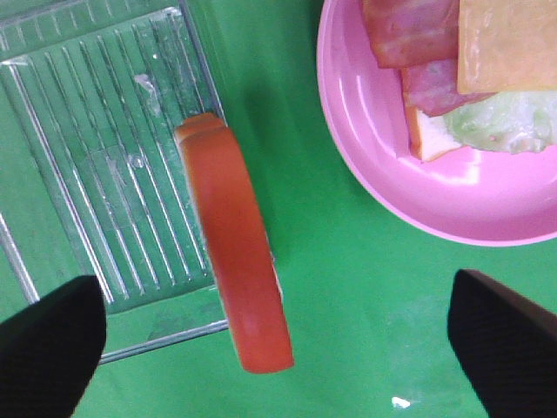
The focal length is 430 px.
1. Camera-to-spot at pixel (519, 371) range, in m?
0.092
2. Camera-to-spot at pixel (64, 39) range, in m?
0.253
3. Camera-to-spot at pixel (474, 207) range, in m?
0.262
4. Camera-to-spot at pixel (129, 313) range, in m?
0.290
